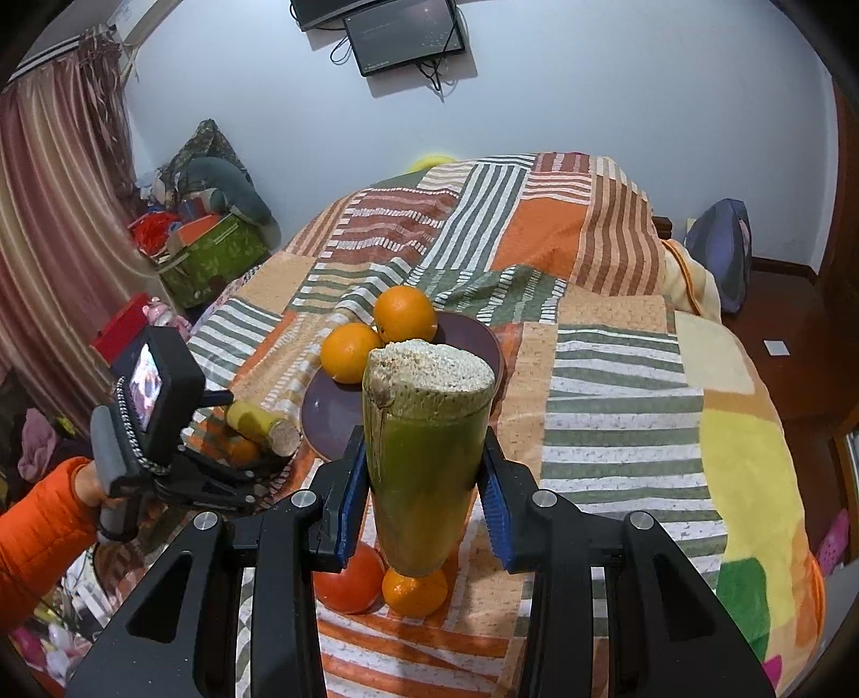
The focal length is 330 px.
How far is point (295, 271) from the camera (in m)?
0.53
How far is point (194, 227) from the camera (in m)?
1.19
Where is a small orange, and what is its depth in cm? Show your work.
Pixel: (403, 313)
Edge pixels: (373, 315), (435, 312)
Size in pixels = sqrt((435 - 373)^2 + (315 - 312)^2) = 62 px
Physical size: about 6.0 cm
Distance = focal length * physical size / size in pixels = 330 * 6.0 / 62 = 31.9 cm
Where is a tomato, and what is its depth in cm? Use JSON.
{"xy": [353, 590], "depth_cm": 15.1}
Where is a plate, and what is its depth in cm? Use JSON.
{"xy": [332, 406], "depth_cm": 31.3}
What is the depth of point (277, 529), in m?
0.06
